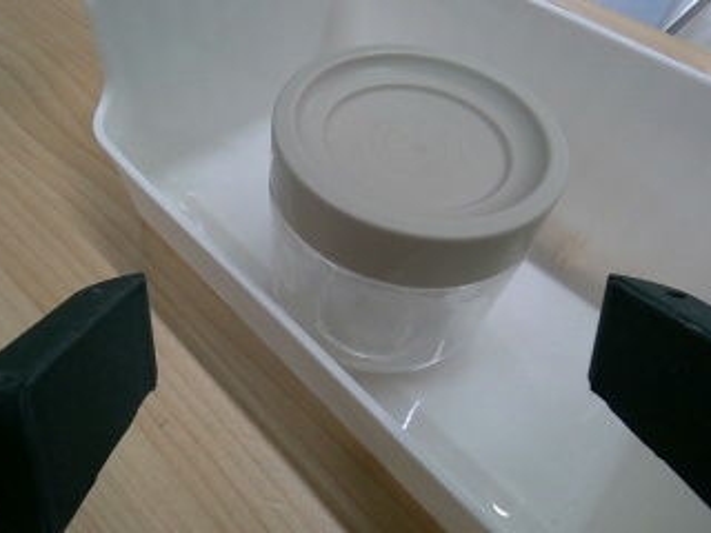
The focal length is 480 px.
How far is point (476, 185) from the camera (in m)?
0.125
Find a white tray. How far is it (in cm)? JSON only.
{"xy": [509, 449], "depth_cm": 16.8}
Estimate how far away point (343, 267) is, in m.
0.120
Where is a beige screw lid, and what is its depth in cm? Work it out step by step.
Location: (418, 174)
Opposite edges: (274, 123), (546, 213)
Span in pixels = sqrt((546 - 274)^2 + (213 - 123)^2) = 287 px
Real span ≈ 7.0 cm
Depth = focal length * real span / span in pixels = 480 * 7.0 / 287 = 11.7 cm
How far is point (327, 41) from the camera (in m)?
0.248
